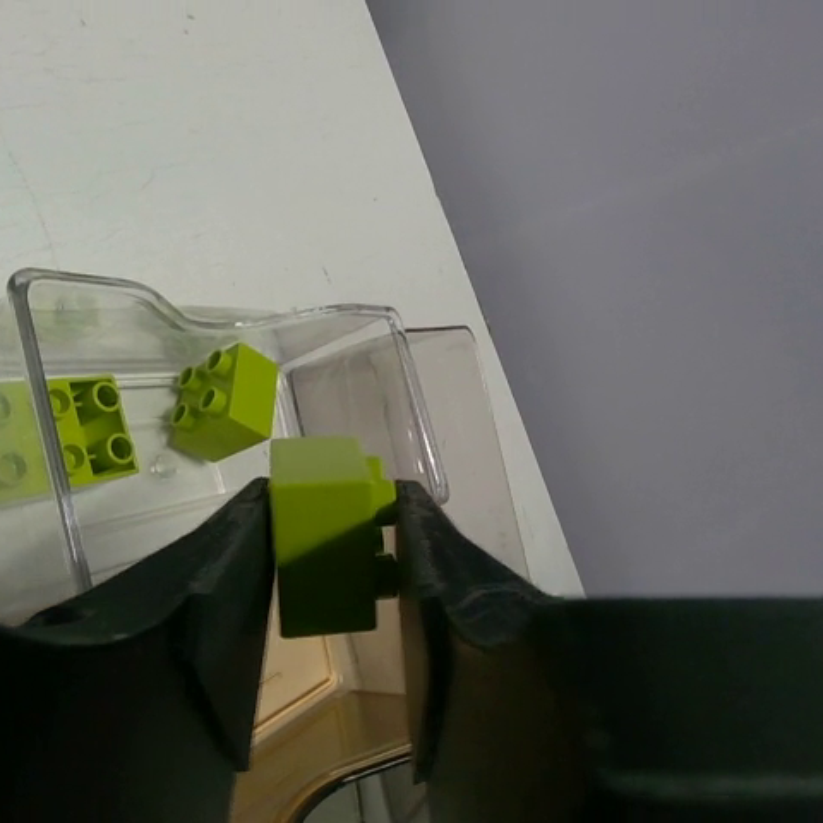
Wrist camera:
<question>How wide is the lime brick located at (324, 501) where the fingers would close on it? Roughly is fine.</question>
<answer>roughly 2 centimeters</answer>
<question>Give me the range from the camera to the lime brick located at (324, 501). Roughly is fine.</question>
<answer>roughly 13 centimeters</answer>
